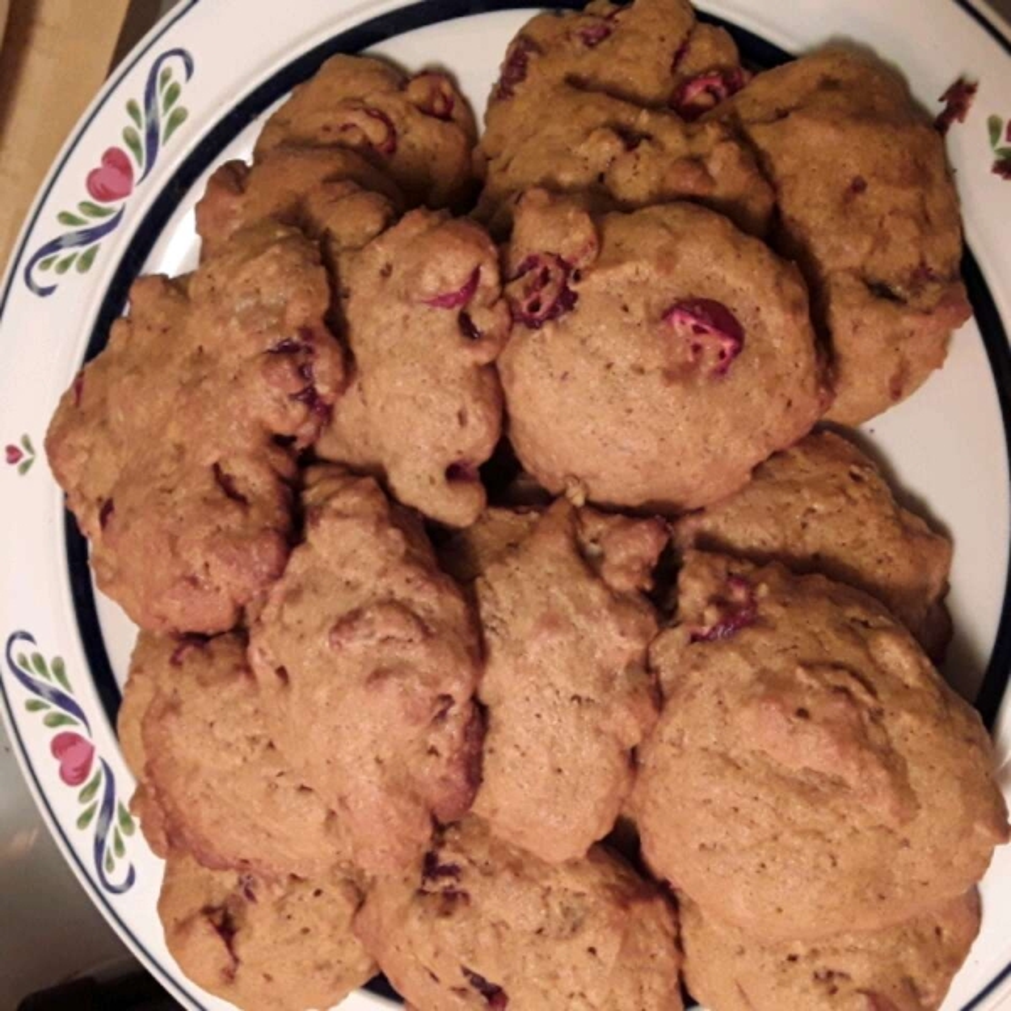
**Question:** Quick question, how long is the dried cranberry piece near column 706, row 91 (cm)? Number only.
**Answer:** 1.6

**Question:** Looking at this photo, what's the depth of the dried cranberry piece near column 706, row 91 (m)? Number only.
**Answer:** 0.341

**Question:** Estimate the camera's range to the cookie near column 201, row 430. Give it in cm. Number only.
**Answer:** 32.7

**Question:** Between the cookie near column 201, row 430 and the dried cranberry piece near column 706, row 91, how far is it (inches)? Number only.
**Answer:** 4.8

